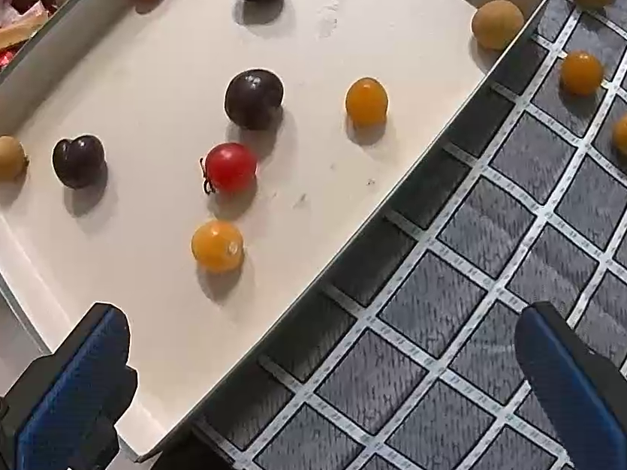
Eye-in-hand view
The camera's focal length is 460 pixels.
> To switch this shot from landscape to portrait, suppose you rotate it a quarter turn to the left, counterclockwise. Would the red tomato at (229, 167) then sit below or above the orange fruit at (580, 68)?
Below
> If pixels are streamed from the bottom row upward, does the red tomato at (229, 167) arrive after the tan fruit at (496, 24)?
No
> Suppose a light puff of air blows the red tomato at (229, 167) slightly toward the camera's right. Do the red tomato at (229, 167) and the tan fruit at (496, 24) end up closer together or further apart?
Closer together
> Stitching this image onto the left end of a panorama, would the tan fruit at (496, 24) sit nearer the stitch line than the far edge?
Yes
